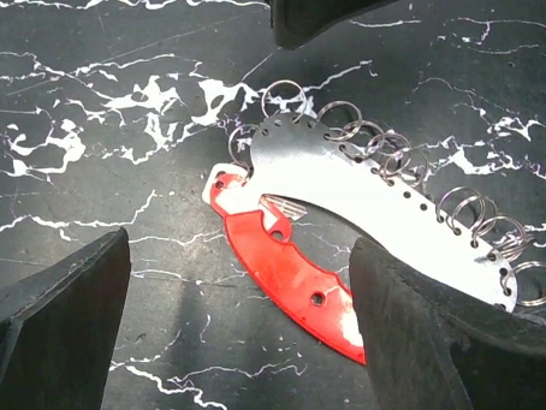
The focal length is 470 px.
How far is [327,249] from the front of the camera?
23.9 cm

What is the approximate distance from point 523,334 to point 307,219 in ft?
0.550

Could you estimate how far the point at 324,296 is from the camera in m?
0.228

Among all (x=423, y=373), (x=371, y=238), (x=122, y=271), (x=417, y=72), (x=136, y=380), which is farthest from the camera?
(x=417, y=72)

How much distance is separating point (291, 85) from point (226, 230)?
0.287ft

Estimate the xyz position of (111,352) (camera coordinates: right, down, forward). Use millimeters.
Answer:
(-46, 42, 131)

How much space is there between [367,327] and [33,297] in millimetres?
83

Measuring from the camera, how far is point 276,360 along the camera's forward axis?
0.743ft

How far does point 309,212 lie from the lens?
243 millimetres

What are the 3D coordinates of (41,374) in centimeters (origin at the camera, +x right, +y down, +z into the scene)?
(-4.3, 3.2, 8.6)

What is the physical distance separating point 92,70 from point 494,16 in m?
0.231

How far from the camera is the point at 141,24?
0.262 meters

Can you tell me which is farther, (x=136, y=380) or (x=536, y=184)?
(x=536, y=184)

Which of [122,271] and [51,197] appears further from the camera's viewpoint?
[51,197]

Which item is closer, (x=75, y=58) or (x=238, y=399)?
(x=238, y=399)

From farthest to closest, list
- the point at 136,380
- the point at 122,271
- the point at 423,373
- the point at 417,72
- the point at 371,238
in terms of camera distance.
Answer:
1. the point at 417,72
2. the point at 371,238
3. the point at 136,380
4. the point at 122,271
5. the point at 423,373

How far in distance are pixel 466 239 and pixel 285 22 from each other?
13.9 cm

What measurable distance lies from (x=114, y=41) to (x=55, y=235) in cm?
11.3

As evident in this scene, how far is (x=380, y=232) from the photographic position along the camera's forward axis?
0.790 ft

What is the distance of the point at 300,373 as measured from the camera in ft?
0.741

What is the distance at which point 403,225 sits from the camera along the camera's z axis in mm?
242

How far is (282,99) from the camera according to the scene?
0.256 metres

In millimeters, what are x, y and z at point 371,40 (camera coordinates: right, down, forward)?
(55, -93, 266)
